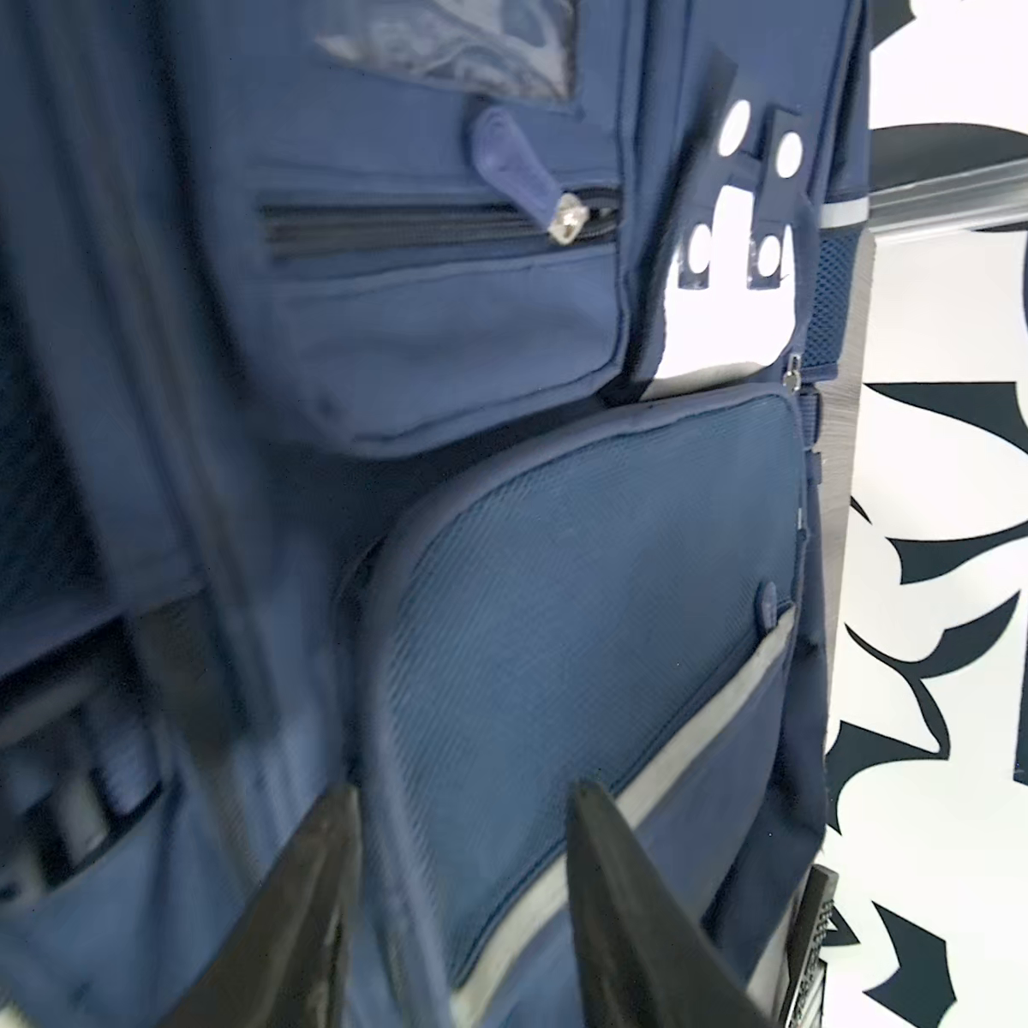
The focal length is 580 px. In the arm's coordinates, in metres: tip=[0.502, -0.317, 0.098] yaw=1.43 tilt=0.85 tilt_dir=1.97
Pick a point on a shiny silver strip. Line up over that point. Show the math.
Shiny silver strip: at (692, 739)
Going straight down, the gripper lands at: (364, 767)
Gap right in the image ≈ 0.129 m
Gap up in the image ≈ -0.033 m, ignoring height (the point only appears above the landing spot because of the viewpoint)
Image right, in the arm's axes = (cos(yaw), sin(yaw)) = (cos(1.43), sin(1.43)) = (0.140, 0.990)
Image up, in the arm's axes = (-sin(yaw), cos(yaw)) = (-0.990, 0.140)
Move = gap right × image right + gap up × image up = 0.129 × (0.140, 0.990) + (-0.033) × (-0.990, 0.140) = (0.051, 0.123) m
New position = tip + move = (0.502, -0.317) + (0.051, 0.123) = (0.553, -0.194) m
Distance to move = √(0.051² + 0.123²) = 0.133 m
Lined up to begin with (within 0.02 m)? 0.133 ≥ 0.02, so no
